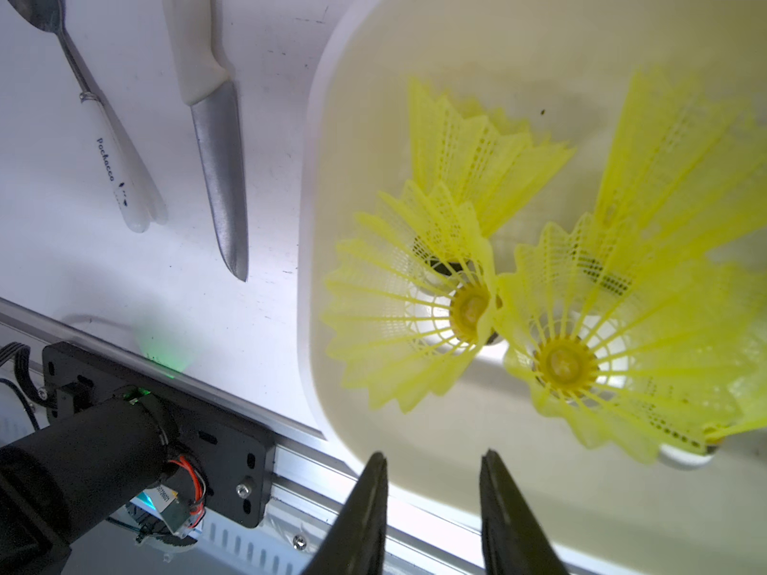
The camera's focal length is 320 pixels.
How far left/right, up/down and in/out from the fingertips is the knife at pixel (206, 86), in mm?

Left 117 millimetres, up 100 millimetres and forward 131 millimetres

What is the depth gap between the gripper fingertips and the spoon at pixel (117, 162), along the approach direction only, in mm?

~137 millimetres

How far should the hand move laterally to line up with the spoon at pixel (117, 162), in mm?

Left 185 millimetres

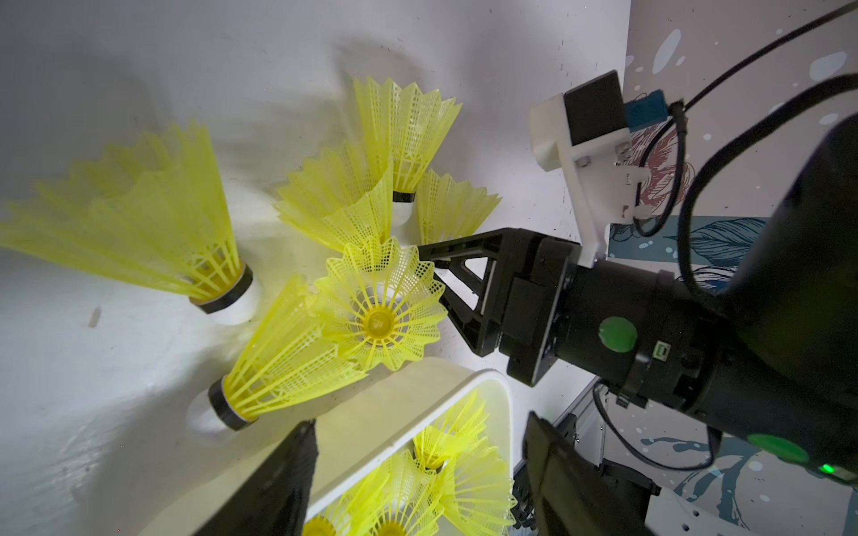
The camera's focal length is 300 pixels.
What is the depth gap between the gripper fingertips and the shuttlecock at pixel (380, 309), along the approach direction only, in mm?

~97 millimetres

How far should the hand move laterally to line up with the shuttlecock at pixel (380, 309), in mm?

Left 29 millimetres

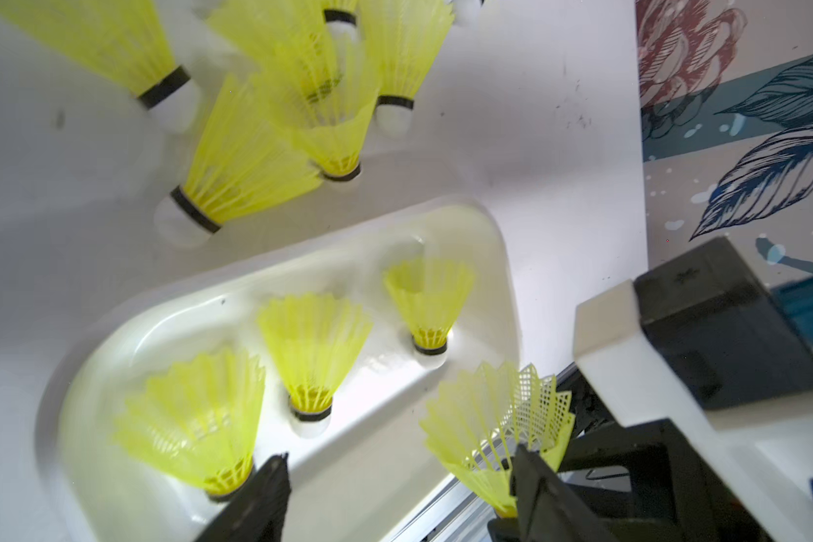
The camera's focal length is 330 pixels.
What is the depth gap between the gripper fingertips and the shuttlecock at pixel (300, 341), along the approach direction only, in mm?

~89 millimetres

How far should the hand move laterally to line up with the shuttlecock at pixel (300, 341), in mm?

Left 59 millimetres

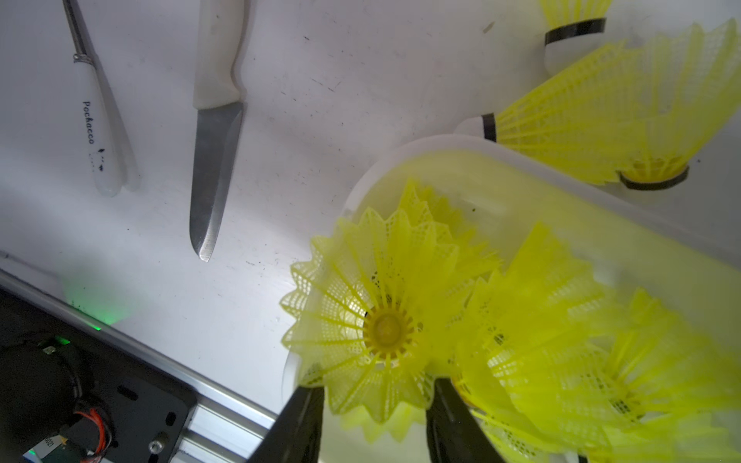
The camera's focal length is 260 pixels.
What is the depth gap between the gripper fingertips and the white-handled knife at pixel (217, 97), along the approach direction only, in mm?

~111 millimetres

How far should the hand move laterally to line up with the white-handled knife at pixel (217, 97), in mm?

Left 93 millimetres

